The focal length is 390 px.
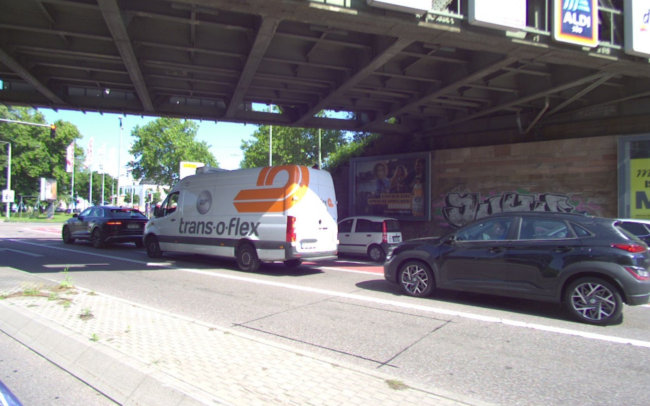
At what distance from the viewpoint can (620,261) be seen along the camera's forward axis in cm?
548

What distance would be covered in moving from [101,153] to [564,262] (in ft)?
223

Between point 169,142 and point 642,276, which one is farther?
point 169,142

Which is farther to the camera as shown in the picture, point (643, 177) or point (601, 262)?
point (643, 177)

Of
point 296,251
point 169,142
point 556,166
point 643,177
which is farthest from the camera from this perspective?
point 169,142

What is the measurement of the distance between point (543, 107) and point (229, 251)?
1230 cm

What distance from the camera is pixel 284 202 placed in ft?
29.5

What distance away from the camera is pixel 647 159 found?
12.5m

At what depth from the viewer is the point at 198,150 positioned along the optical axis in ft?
163

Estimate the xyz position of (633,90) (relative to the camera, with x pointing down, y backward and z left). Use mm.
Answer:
(-3385, -12466, -9496)

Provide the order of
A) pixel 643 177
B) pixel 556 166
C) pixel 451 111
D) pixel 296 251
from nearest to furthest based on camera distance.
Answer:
1. pixel 296 251
2. pixel 643 177
3. pixel 556 166
4. pixel 451 111

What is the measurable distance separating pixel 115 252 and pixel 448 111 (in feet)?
45.6

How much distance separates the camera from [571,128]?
604 inches

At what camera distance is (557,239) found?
19.5 ft

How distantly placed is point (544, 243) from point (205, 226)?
793 centimetres

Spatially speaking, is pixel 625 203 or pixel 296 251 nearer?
pixel 296 251

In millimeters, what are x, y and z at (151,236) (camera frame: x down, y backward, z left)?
(1083, -12523, 5671)

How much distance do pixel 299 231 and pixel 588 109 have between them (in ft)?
40.3

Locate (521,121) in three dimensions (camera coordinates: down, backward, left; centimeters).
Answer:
(-320, -1602, -785)

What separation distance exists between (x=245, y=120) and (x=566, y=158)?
1181cm

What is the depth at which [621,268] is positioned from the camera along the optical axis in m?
5.37

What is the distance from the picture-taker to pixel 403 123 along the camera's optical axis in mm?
18126

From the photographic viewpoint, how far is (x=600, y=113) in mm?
14588
